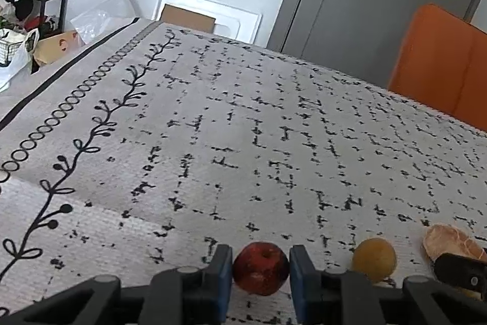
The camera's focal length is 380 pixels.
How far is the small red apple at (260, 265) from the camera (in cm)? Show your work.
Real size ≈ 2.1 cm
Edge pixels: (258, 295), (263, 241)
Size in the image = √((263 - 258)² + (295 - 241)²) = 54 px
Distance from the camera = focal length × real size / size in the image = 380 × 2.1 / 54 = 14.8 cm
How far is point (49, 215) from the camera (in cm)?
16.4
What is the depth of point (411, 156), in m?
0.35
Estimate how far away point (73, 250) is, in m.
0.15
